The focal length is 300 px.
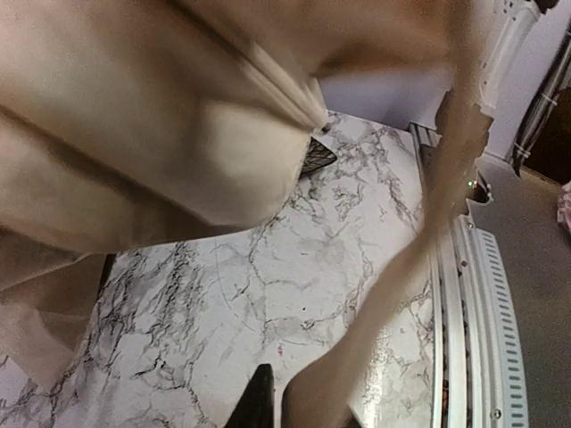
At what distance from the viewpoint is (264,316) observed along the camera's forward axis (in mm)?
263

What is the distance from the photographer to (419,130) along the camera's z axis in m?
0.634

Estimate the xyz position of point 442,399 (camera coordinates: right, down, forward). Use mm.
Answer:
(141, 167, 222)

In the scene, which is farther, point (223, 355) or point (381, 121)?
point (381, 121)

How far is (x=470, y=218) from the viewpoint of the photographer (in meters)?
0.417

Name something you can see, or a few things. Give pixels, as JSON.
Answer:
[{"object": "strap", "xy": [419, 241]}, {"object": "billowed fabric", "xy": [179, 134]}]

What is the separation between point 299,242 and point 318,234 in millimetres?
28

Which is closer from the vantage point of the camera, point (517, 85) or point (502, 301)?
point (502, 301)

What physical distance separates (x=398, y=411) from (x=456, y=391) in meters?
0.068

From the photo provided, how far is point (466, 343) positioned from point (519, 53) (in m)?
0.613

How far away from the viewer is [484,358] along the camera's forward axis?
24.7 cm

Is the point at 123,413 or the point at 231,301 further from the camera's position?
the point at 231,301

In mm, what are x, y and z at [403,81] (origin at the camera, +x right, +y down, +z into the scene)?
(251, -308, 592)

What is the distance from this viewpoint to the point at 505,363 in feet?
0.803

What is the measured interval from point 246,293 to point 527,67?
72.2cm

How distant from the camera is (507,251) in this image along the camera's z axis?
1.228 ft

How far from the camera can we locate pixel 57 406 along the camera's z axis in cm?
16.2

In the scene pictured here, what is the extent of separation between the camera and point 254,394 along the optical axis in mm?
72
